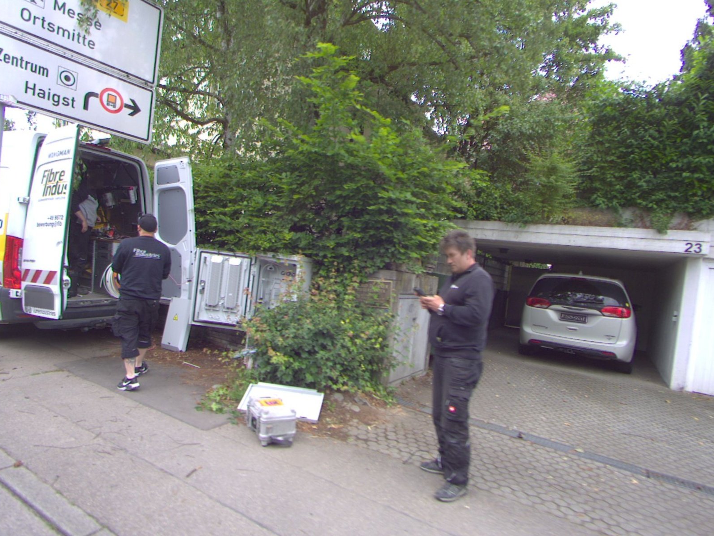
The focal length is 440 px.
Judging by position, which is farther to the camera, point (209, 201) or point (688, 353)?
point (688, 353)

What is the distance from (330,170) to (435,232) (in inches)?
58.7

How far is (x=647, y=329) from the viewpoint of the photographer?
1235cm

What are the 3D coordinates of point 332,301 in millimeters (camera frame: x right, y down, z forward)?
(-264, 336, 4634)

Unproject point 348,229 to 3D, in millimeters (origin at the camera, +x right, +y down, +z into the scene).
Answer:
(-102, -426, 5153)

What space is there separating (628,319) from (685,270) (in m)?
1.23

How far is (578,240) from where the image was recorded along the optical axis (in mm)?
7872

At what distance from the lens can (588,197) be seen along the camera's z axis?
855cm

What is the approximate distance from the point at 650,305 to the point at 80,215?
533 inches

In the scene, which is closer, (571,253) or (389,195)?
(389,195)

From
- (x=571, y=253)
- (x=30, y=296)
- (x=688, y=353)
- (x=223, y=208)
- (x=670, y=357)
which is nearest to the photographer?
(x=30, y=296)

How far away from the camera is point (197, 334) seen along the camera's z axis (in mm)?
6462

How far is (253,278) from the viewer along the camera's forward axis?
561 centimetres

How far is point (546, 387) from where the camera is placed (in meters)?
6.54

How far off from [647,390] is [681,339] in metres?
1.10

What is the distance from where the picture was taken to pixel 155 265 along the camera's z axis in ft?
14.0

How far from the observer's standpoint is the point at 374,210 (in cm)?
494

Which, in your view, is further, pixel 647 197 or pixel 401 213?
pixel 647 197

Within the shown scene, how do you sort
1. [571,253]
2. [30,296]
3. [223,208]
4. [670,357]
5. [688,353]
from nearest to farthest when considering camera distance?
[30,296], [223,208], [688,353], [670,357], [571,253]

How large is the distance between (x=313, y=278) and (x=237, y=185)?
1.80 meters

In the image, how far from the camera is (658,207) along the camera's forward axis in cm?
766

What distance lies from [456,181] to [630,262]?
6.54 metres

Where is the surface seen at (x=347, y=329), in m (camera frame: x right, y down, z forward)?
(-0.10, 0.60, 4.47)
